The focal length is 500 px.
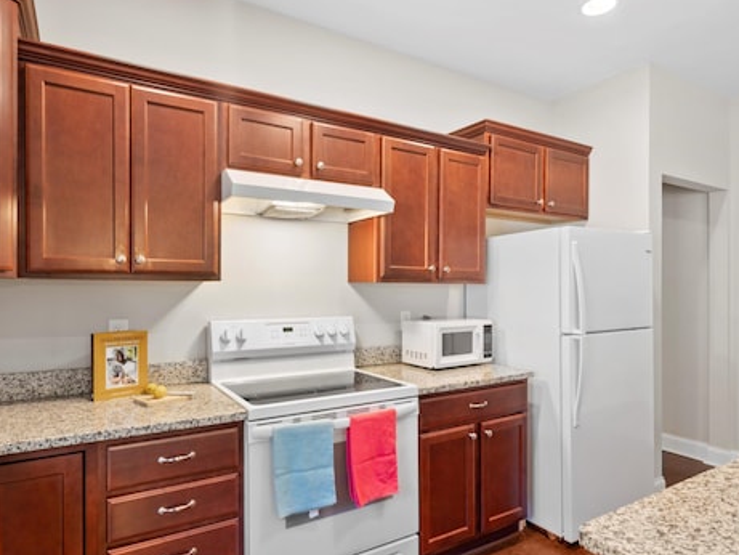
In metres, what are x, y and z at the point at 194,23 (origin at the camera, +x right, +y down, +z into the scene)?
(-0.85, -1.24, 2.51)

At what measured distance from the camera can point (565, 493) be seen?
8.71ft

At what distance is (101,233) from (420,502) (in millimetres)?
1794

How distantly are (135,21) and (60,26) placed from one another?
0.31 metres

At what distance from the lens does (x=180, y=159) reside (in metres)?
2.11

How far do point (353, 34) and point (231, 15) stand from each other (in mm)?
695

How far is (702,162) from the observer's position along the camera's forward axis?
364 cm

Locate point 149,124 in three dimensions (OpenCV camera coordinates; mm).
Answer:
(-880, -611, 2046)

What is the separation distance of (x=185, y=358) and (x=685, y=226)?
3954 millimetres

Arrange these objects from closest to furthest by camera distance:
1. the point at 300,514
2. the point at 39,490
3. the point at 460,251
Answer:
the point at 39,490, the point at 300,514, the point at 460,251

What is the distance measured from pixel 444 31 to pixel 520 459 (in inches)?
95.1

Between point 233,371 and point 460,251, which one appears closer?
point 233,371

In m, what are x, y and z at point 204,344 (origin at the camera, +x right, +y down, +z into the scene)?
(-0.80, 0.33, 2.45)

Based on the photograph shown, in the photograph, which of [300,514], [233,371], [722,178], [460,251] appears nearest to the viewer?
[300,514]

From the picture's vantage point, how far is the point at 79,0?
7.33 feet

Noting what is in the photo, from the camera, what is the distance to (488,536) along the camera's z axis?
2640mm

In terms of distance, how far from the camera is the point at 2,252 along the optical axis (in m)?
1.66

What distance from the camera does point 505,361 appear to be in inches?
118

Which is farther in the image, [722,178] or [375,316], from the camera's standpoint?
[722,178]

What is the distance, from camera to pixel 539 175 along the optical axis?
326cm

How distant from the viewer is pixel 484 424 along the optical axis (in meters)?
2.54

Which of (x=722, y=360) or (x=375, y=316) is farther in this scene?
(x=722, y=360)

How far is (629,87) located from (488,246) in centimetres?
149
